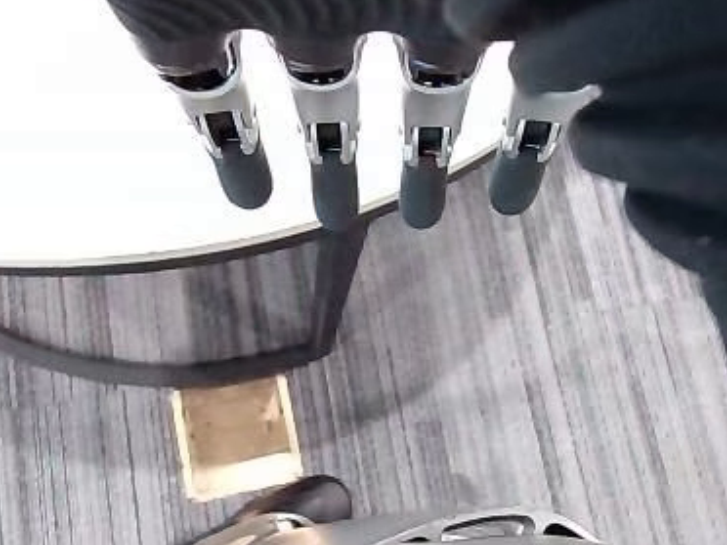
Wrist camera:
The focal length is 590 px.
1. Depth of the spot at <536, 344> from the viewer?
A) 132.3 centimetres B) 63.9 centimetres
B)
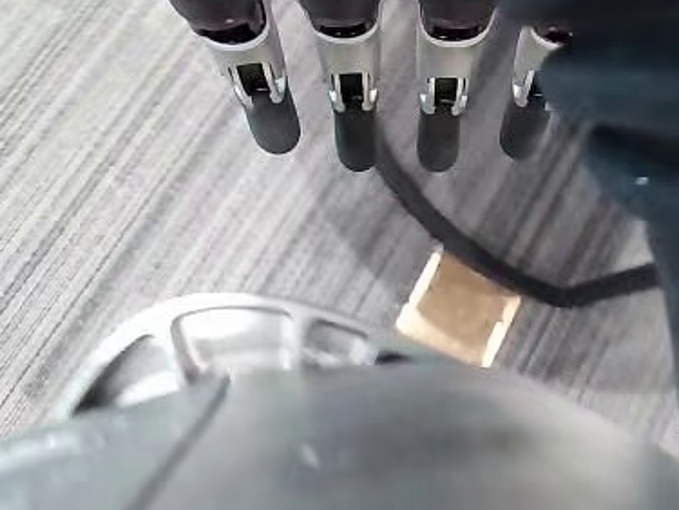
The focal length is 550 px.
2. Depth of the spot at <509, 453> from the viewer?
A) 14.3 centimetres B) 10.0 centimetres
A)
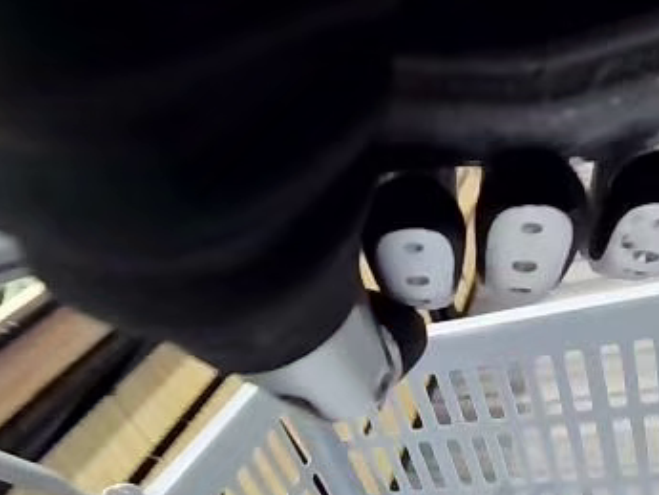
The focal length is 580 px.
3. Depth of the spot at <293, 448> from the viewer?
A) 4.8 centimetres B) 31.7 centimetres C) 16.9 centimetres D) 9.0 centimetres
B)
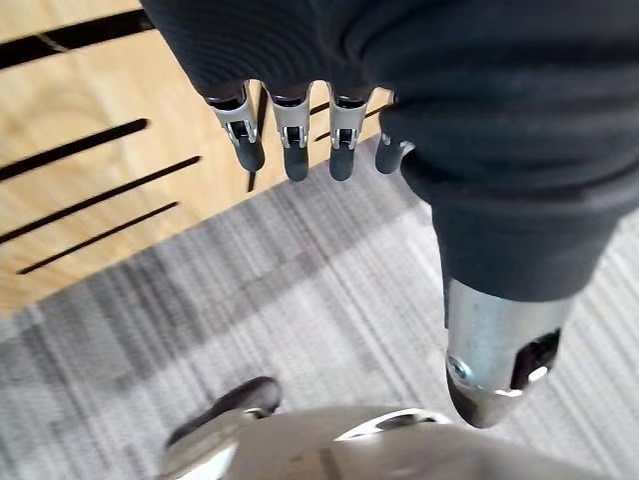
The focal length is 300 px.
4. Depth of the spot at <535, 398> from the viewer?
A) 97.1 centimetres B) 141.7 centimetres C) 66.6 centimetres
C)
